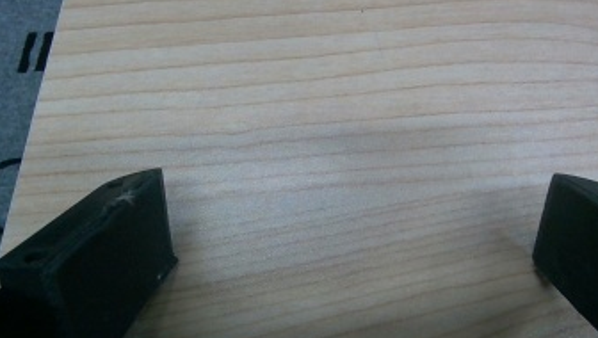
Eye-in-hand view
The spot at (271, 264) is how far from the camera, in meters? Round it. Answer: 0.10 m
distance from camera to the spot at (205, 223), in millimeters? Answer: 103 mm
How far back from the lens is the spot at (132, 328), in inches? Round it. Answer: 4 in
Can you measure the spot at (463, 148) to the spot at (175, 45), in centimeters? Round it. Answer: 10 cm
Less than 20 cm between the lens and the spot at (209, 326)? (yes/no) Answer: yes
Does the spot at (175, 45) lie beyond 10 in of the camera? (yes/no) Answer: no
